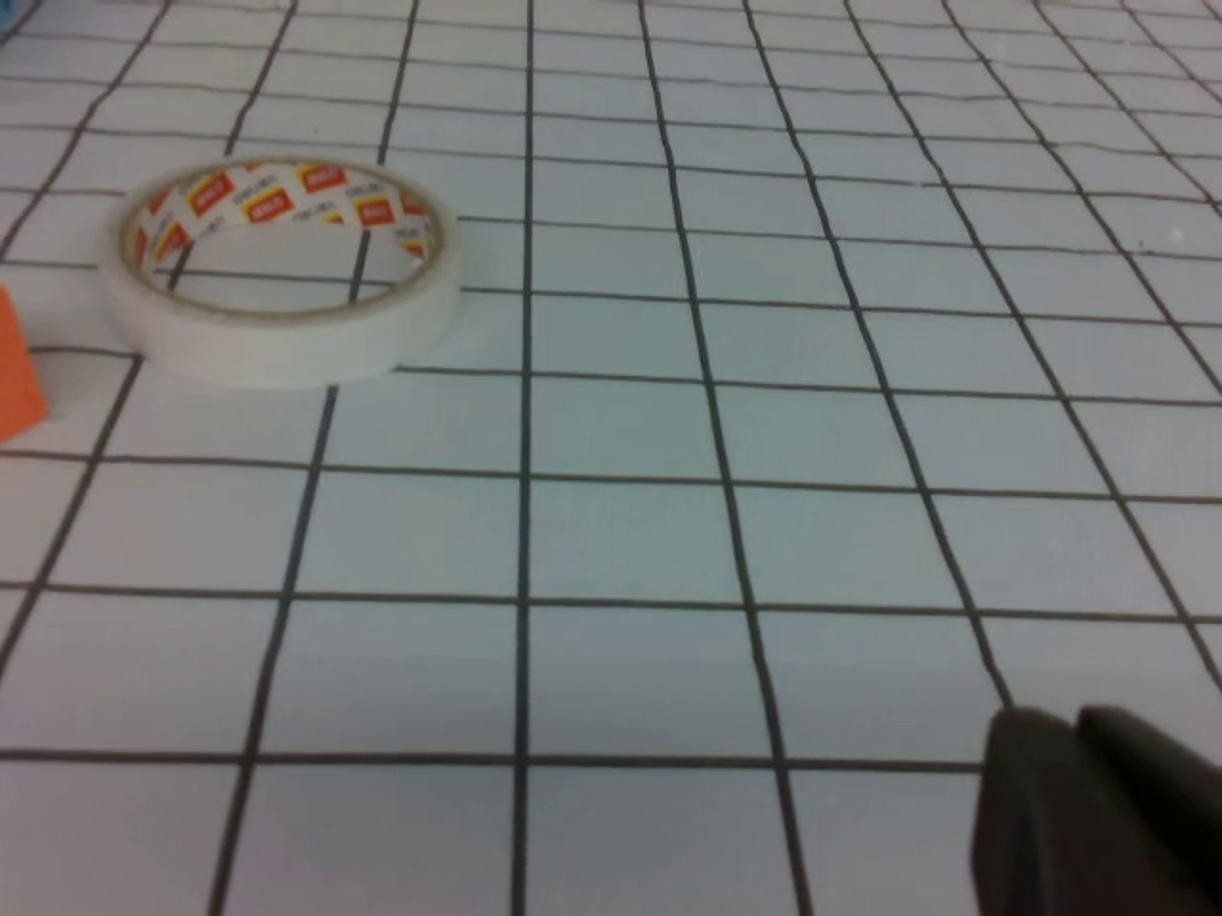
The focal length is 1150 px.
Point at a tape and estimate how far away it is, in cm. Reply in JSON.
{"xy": [239, 348], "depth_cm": 28.4}
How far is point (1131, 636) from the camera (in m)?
0.258
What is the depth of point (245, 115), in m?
0.407
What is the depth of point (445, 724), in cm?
22.1
